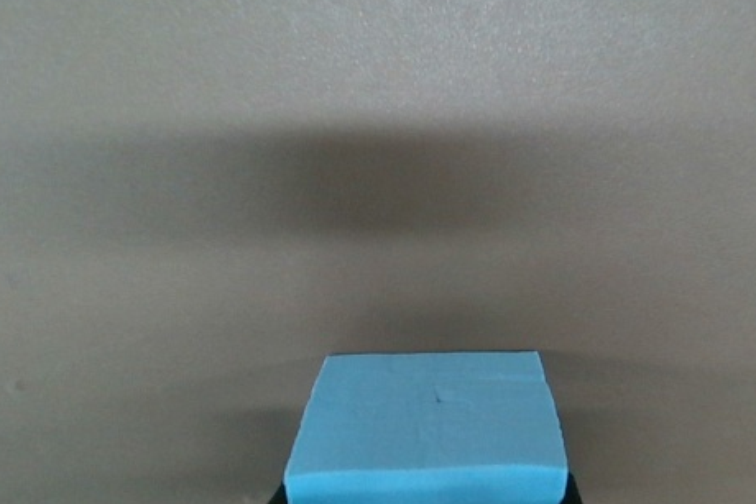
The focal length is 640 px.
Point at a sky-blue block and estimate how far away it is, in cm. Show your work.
Pixel: (426, 468)
Edge pixels: (290, 500), (559, 500)
Size in pixels = 559 - 290 = 269 px
Physical size ~ 5.6 cm
Depth = focal length * physical size / size in pixels = 640 * 5.6 / 269 = 13.3 cm
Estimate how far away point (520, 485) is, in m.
0.134
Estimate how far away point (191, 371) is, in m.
0.174
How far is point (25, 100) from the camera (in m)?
0.152
